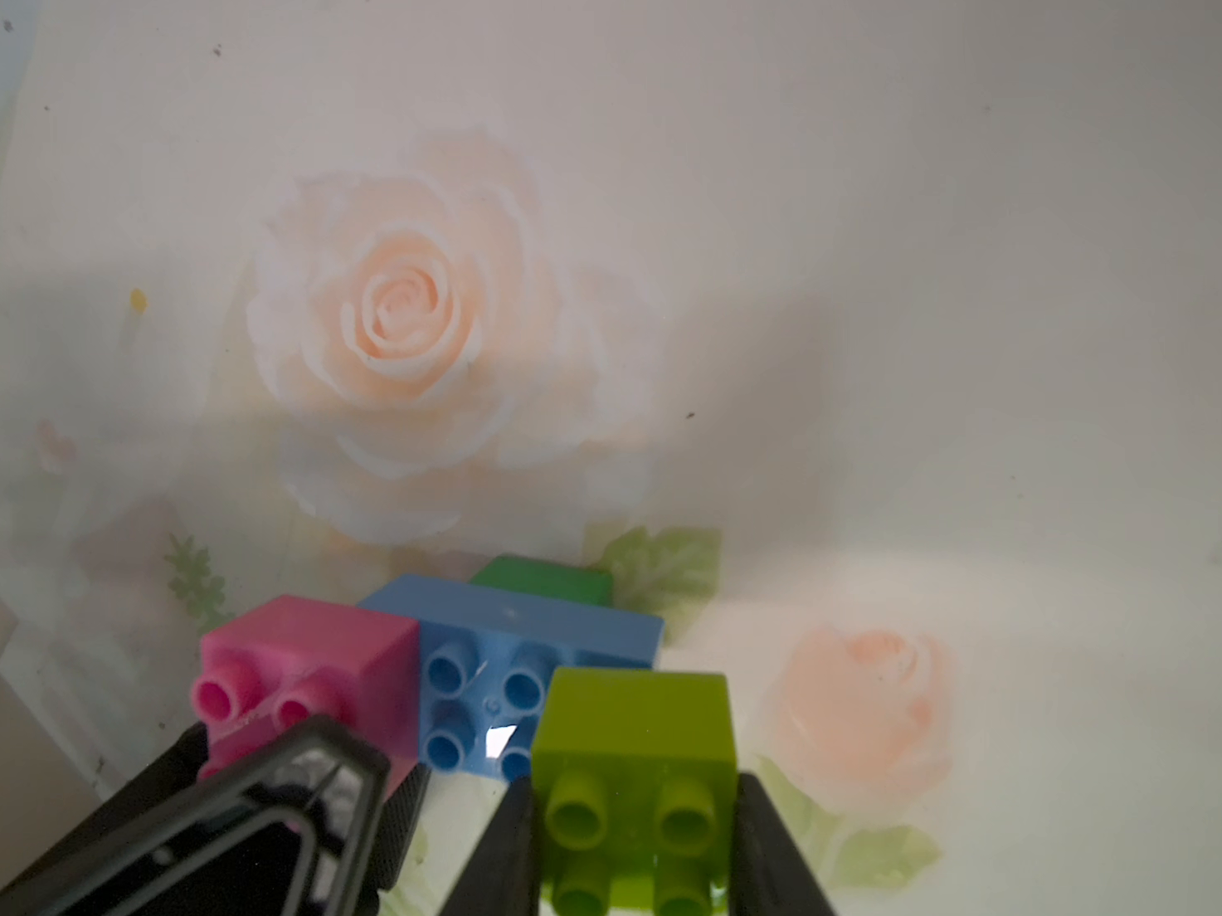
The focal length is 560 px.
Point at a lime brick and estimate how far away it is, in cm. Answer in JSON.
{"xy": [633, 750], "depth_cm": 8.2}
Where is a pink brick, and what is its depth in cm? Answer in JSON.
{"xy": [307, 656], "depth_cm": 10.2}
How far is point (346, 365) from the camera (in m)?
0.16
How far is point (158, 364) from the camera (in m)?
0.17
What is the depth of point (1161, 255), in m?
0.11
